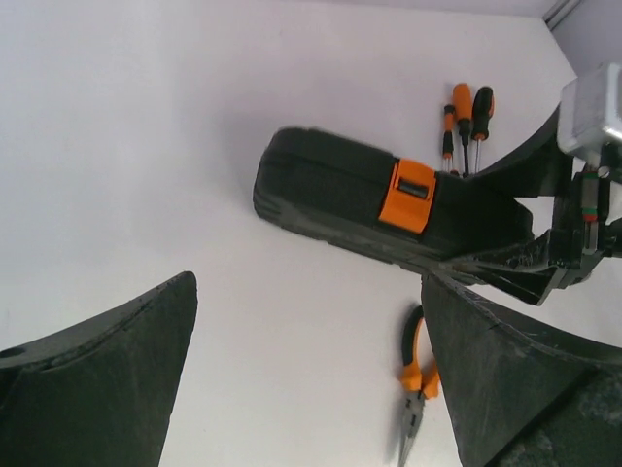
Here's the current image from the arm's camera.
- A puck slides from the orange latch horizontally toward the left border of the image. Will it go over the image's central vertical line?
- yes
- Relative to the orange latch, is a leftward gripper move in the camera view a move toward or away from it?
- away from
